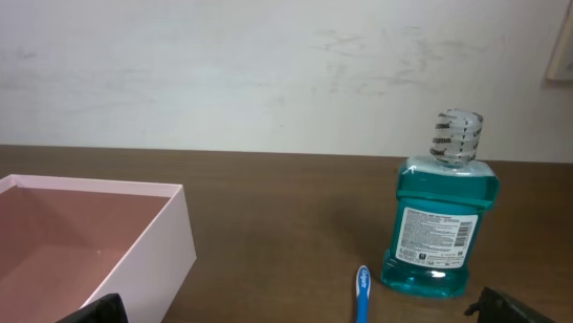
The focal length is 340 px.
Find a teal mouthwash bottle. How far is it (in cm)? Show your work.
Position in the image: (446, 182)
Edge pixels: (396, 194), (485, 210)
Size in pixels = √((485 - 396)² + (210 - 194)²) = 90 px
Actual size ≈ 6.9 cm
Depth = focal length · actual size / size in pixels = 340 · 6.9 / 90 = 26.1 cm
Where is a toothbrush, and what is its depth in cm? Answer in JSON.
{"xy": [362, 279], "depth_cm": 32.9}
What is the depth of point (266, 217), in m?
0.445
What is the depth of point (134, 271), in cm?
25.7
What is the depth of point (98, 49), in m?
0.583
